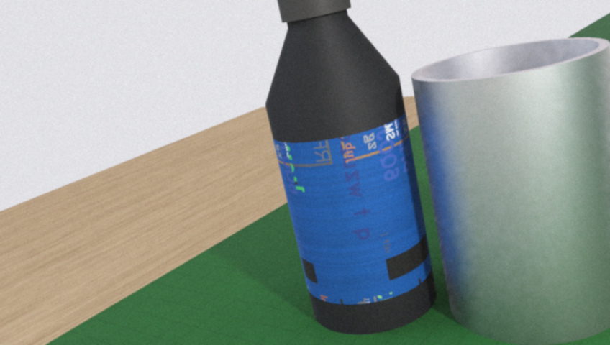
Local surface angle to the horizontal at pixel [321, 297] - 88 degrees
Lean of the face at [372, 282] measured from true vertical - 0 degrees
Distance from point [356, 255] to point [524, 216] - 0.071 metres
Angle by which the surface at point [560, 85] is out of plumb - 0 degrees
